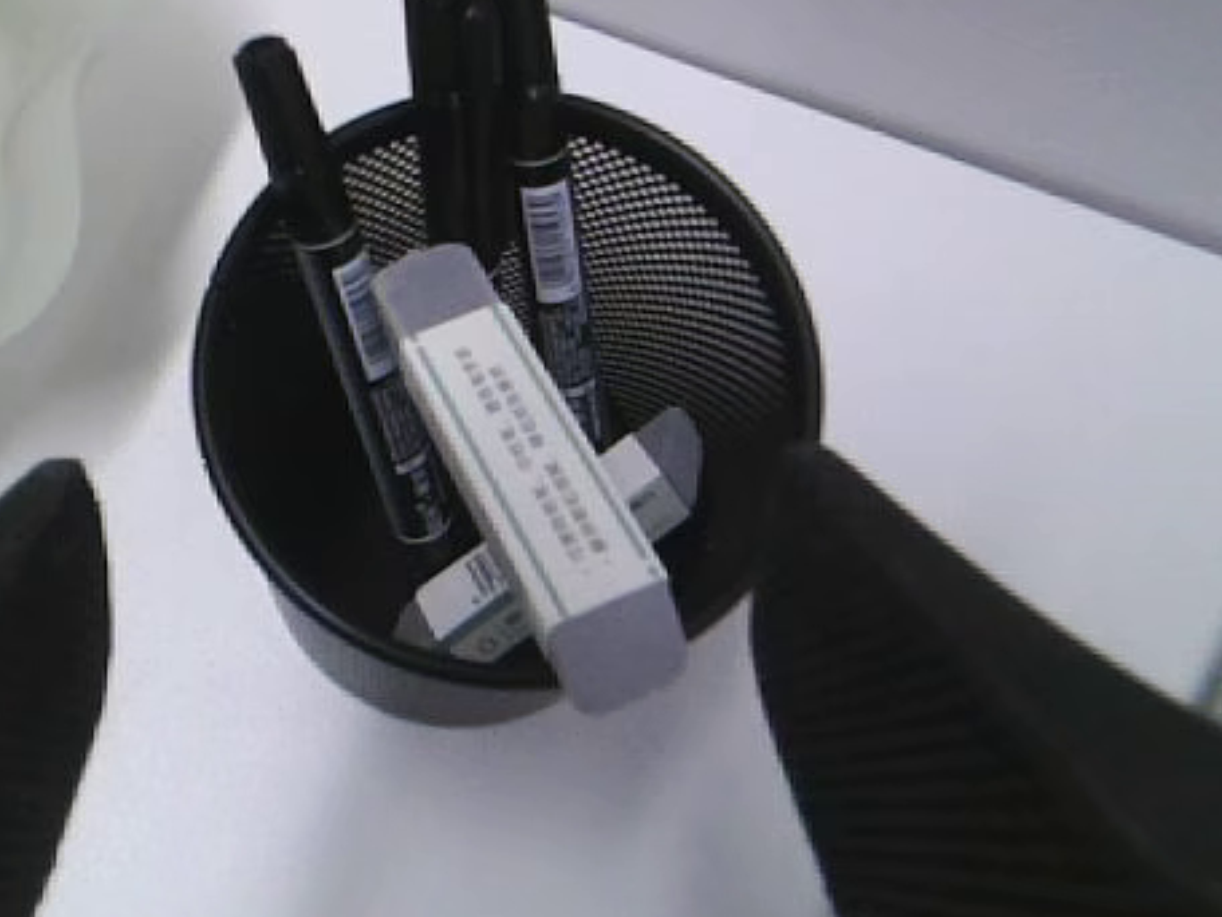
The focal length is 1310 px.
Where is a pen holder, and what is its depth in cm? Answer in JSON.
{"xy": [703, 325], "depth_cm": 20.1}
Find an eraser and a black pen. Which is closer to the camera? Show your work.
Eraser: at (566, 540), depth ≈ 15.7 cm
Black pen: at (333, 258), depth ≈ 17.7 cm
Compare the depths: 15.7 < 17.7
Closer to the camera: eraser
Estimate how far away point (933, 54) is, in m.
0.279
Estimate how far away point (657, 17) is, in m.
0.301
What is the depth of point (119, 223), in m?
0.271
